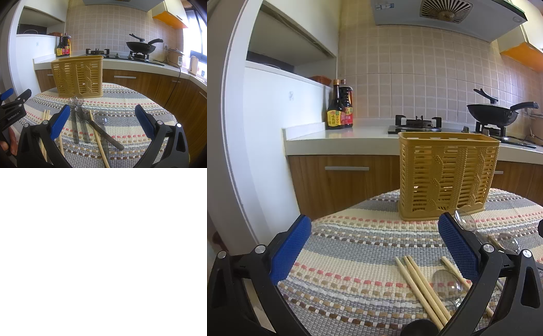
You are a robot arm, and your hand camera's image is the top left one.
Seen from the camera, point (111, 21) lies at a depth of 781 millimetres.
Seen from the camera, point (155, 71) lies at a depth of 442 millimetres.
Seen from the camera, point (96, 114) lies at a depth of 219 millimetres.
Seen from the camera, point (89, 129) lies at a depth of 172 millimetres.
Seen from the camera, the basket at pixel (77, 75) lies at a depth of 249 millimetres.
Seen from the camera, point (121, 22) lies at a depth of 781 millimetres.
